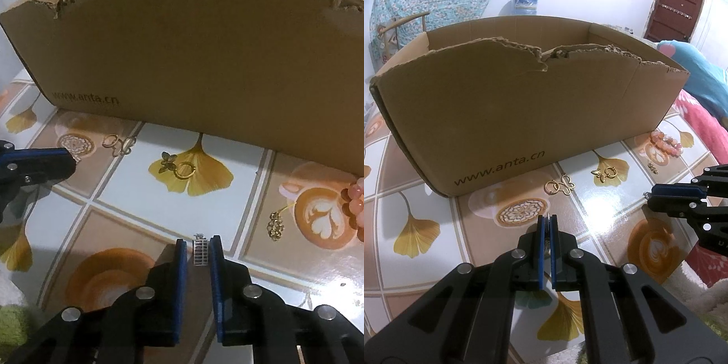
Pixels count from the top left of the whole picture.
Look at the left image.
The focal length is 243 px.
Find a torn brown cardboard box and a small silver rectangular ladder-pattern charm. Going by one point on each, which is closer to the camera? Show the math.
Torn brown cardboard box: at (238, 64), depth ≈ 10.4 cm
Small silver rectangular ladder-pattern charm: at (200, 249), depth ≈ 12.7 cm
Depths: 10.4 < 12.7
Closer: torn brown cardboard box
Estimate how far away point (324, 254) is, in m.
0.12
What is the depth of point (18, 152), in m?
0.13
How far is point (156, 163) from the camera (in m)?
0.16
